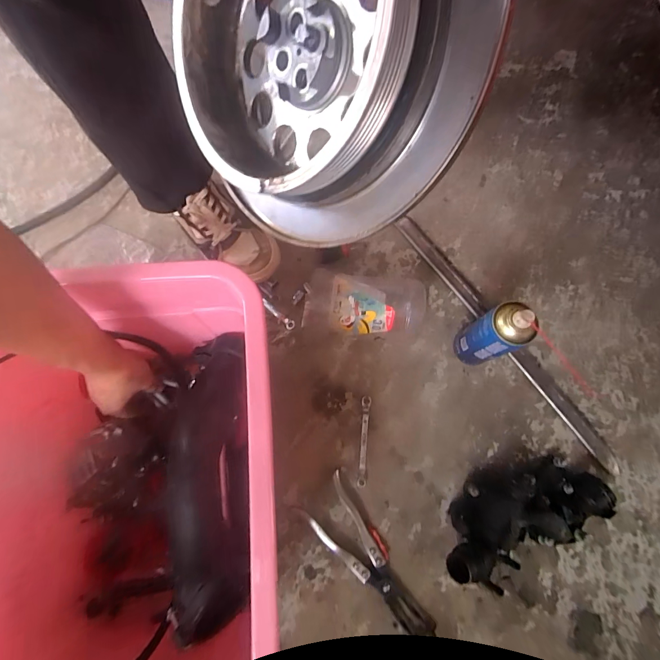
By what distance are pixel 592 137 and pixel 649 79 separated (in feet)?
0.67

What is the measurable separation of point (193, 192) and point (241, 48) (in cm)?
36.8

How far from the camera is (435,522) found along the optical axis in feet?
1.81

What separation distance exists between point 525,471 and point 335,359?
358 millimetres

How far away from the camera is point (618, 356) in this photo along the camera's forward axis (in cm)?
62.2

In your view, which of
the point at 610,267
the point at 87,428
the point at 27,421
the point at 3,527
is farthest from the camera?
the point at 610,267

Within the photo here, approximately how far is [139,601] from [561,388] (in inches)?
29.24

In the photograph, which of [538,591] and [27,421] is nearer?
[27,421]

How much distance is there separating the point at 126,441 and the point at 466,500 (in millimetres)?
502

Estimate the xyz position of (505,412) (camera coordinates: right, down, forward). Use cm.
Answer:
(29.9, 14.1, 59.4)

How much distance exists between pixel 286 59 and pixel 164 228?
572 millimetres

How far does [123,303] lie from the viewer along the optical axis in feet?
1.27

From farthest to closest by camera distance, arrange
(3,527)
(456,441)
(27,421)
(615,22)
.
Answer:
(615,22) → (456,441) → (27,421) → (3,527)

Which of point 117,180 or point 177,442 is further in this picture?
point 117,180

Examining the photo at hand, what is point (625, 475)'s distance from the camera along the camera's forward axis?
57.0 centimetres

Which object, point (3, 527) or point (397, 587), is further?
point (397, 587)

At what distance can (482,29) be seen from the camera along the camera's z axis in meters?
0.16

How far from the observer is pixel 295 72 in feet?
0.70

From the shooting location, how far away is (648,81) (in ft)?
2.51

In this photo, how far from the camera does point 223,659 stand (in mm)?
402

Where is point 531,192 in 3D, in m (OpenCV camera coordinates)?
(0.416, -0.283, 0.717)

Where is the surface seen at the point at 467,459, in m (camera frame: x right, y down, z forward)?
(0.227, 0.215, 0.576)

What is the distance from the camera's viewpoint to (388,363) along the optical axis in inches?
23.95
